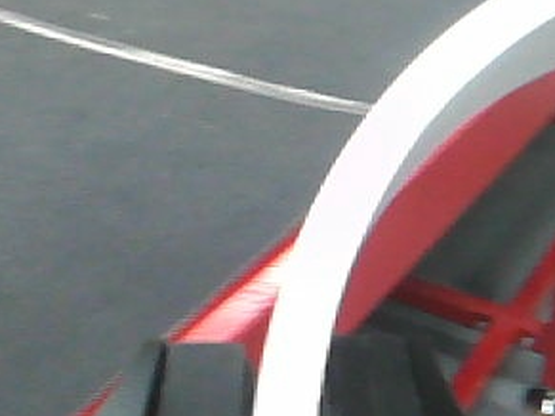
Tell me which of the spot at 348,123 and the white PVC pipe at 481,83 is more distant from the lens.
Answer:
the spot at 348,123
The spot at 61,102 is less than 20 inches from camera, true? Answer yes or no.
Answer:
no
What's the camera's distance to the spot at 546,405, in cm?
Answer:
167.4 centimetres
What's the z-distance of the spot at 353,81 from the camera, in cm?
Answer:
89.6 centimetres
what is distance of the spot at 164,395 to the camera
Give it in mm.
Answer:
105 millimetres
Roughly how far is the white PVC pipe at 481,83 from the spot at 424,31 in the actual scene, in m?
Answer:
0.893 metres
